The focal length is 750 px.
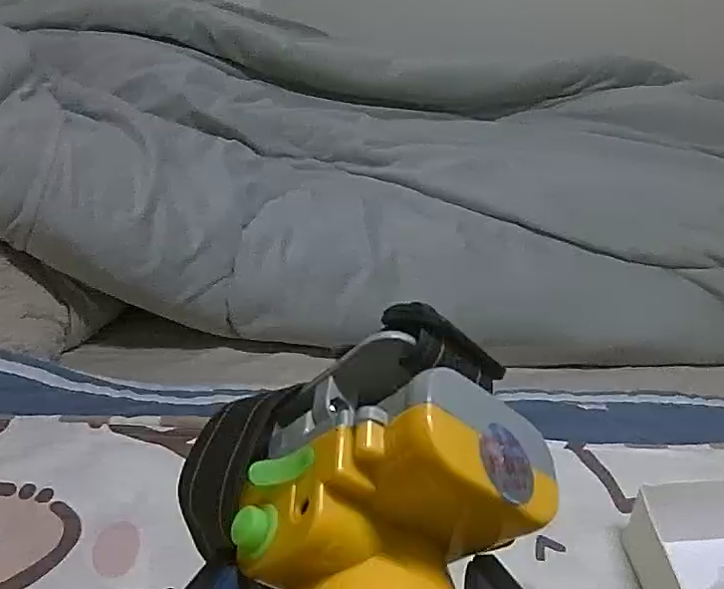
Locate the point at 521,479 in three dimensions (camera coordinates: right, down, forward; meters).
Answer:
(0.031, 0.035, 0.137)

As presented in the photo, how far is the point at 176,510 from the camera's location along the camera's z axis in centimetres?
45.2

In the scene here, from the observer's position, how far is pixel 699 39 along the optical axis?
3.719 feet

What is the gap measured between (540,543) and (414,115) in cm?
60.5

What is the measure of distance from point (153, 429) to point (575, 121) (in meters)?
0.700

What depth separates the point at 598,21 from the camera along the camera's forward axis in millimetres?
1119

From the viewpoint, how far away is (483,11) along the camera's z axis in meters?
1.106

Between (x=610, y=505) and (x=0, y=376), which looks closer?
(x=610, y=505)

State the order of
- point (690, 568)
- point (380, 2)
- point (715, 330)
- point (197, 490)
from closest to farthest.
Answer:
point (197, 490) < point (690, 568) < point (715, 330) < point (380, 2)

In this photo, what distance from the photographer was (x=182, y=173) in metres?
0.673

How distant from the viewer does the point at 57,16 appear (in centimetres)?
79.2

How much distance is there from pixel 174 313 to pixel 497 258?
0.302 metres

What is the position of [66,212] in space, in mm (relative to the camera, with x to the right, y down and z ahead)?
(-249, -74, 597)

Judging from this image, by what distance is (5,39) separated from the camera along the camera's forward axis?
63.8 cm

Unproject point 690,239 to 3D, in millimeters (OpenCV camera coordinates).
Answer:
(342, -65, 727)

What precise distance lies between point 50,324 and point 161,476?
22.5 cm

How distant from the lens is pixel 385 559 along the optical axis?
4.98 inches

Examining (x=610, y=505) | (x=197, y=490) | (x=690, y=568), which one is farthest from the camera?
(x=610, y=505)

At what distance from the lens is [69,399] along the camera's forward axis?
1.762ft

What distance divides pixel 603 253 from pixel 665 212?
9.4cm

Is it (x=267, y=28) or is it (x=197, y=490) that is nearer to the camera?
(x=197, y=490)

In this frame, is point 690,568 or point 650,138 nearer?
point 690,568

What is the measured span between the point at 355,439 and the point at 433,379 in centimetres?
1.9
